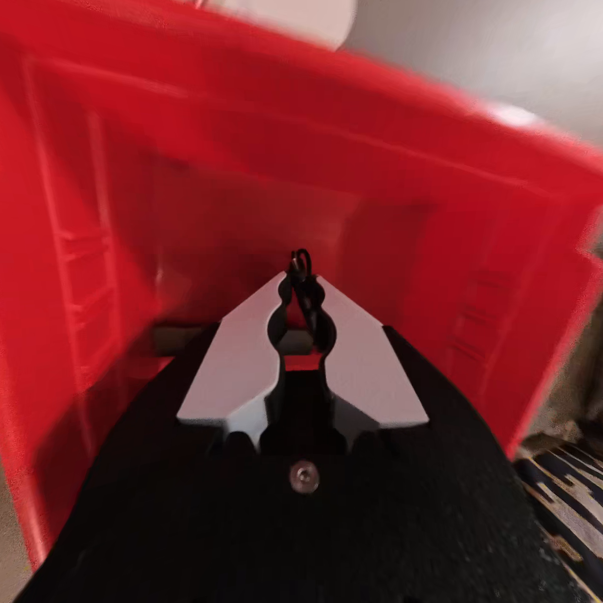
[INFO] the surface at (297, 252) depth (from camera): 16 centimeters
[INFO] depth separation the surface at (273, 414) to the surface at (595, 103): 13 centimeters
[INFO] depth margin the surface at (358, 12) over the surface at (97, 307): 4 centimeters
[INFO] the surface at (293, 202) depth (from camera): 16 centimeters
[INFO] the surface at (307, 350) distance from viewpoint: 19 centimeters
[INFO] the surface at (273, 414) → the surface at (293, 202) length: 13 centimeters
